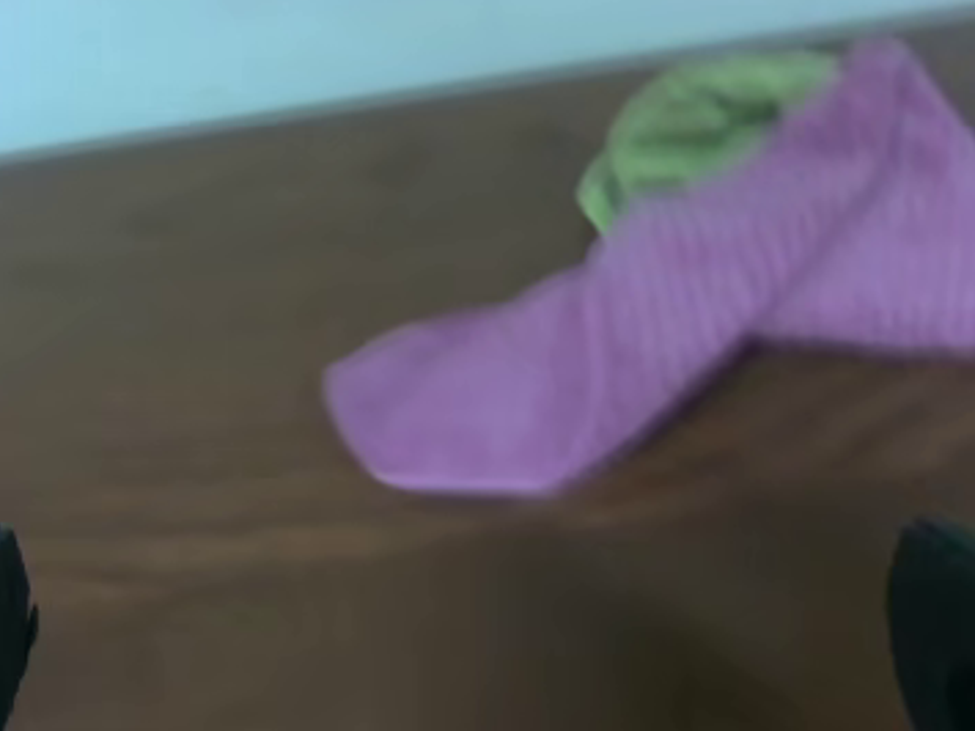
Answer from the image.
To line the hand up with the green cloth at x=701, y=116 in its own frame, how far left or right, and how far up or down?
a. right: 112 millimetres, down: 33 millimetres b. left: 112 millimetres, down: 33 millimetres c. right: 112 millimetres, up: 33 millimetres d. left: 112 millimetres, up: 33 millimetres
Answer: a
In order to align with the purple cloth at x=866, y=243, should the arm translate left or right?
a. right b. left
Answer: a
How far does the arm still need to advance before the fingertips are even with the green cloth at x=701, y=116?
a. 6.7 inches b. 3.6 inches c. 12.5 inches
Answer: c
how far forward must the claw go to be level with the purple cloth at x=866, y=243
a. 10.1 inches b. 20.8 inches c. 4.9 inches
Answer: a
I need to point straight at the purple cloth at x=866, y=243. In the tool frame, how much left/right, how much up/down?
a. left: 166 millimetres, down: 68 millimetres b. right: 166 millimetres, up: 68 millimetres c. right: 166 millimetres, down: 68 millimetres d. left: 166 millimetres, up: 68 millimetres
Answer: c
